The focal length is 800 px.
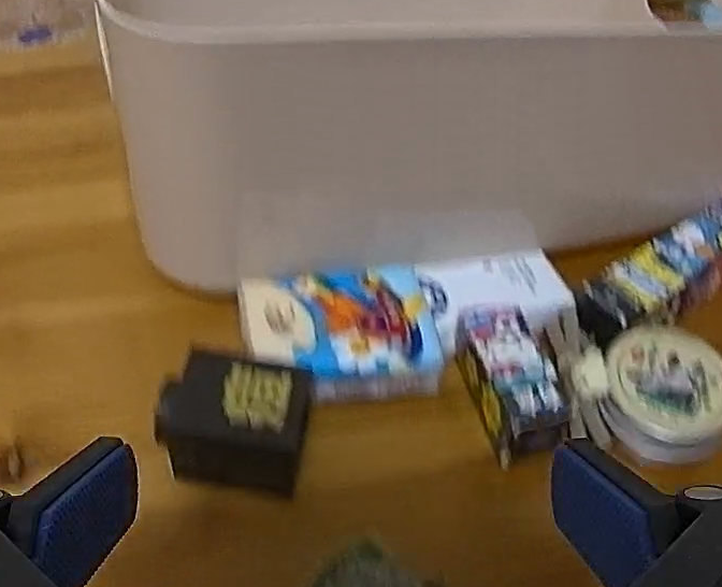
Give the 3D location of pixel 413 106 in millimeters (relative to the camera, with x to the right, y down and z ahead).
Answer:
(16, -58, 246)

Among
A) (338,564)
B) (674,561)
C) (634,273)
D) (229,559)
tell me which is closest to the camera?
(674,561)

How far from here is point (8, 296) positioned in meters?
0.296

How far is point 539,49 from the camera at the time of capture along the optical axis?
240mm

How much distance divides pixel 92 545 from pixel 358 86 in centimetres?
15.9

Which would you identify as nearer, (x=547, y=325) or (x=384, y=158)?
(x=384, y=158)

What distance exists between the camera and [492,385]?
10.27 inches

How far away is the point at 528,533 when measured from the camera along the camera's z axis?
24.4 centimetres

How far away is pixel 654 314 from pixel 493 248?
0.069m

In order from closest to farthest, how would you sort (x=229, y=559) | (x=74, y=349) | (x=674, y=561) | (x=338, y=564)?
(x=674, y=561), (x=338, y=564), (x=229, y=559), (x=74, y=349)

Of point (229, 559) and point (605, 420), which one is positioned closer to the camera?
point (229, 559)

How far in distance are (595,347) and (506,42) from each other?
121mm

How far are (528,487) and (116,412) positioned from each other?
0.462 feet

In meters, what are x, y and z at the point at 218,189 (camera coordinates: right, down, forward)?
(-0.046, -0.034, 0.256)

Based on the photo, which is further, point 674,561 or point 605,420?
point 605,420

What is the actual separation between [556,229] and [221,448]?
163 mm

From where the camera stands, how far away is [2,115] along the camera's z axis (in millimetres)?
386

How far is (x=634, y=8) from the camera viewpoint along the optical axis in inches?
16.45

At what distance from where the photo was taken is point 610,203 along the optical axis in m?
0.315

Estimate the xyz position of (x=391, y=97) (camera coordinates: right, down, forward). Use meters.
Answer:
(0.009, -0.060, 0.240)

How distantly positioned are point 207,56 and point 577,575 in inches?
7.55

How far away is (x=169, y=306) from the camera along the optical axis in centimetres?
30.1

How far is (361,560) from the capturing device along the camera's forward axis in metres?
0.206
